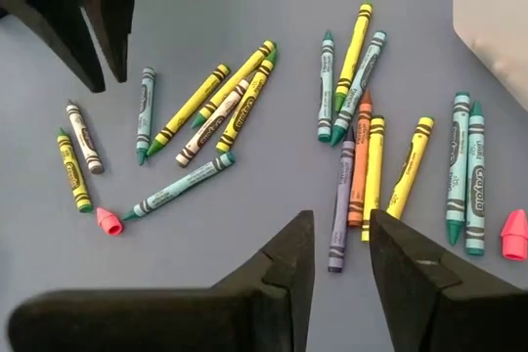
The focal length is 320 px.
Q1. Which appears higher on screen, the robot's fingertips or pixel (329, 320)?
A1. The robot's fingertips

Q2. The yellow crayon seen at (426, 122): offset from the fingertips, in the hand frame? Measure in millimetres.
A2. Right 58 millimetres, up 17 millimetres, forward 95 millimetres

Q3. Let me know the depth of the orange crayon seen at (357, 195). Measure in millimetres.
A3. 187 millimetres

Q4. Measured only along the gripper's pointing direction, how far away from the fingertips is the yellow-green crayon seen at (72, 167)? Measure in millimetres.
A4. 140 millimetres

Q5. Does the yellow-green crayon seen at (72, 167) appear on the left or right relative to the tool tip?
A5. Left

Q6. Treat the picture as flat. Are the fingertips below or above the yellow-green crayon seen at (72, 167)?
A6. Below

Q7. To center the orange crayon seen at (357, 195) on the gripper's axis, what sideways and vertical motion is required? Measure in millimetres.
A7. Right 15 millimetres, down 22 millimetres

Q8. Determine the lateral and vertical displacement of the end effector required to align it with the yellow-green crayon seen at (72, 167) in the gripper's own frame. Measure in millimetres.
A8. Left 201 millimetres, down 28 millimetres

